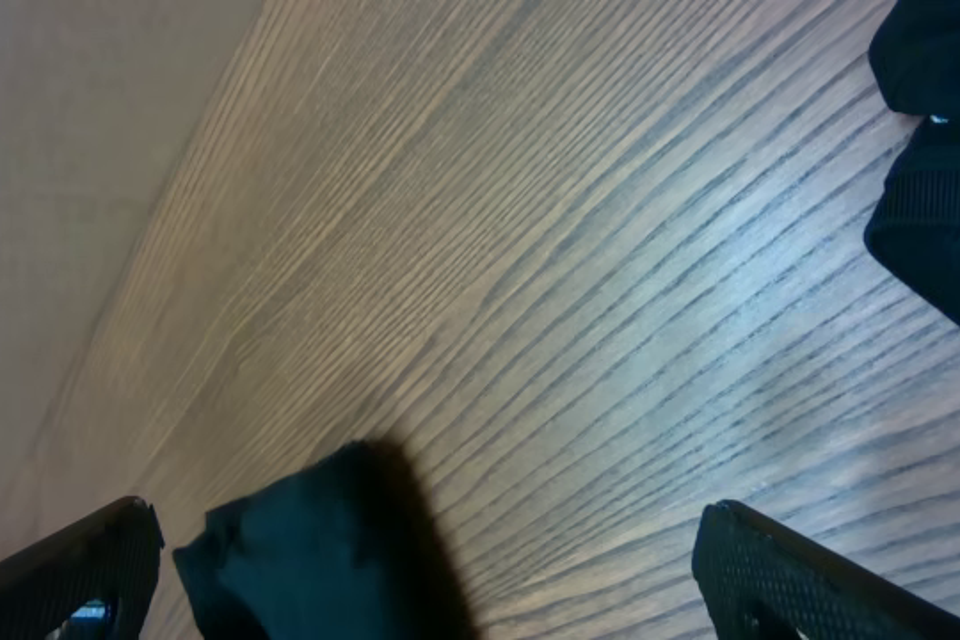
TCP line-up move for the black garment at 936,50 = 13.9 centimeters right and 7.2 centimeters up
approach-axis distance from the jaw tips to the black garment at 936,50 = 10.2 centimeters
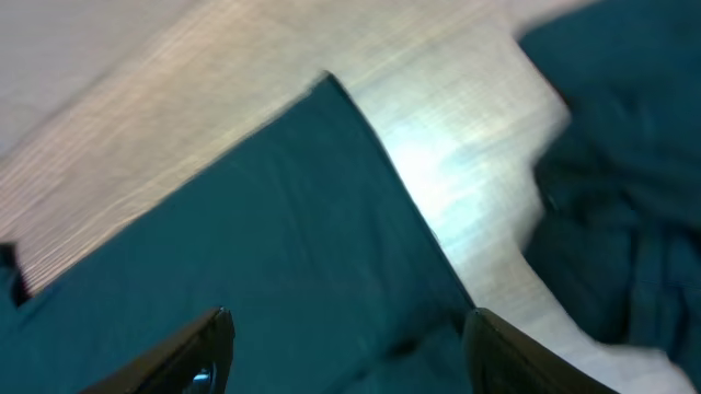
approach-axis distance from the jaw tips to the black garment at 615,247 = 11.2 centimeters
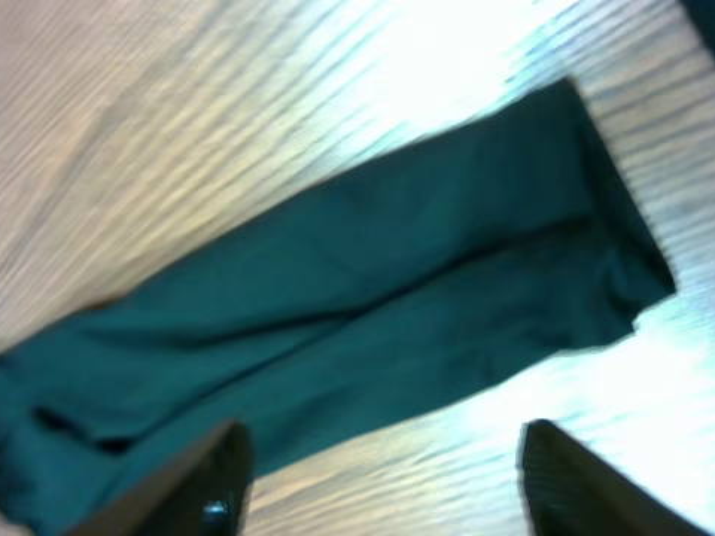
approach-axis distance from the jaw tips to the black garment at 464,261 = 15.8 centimeters
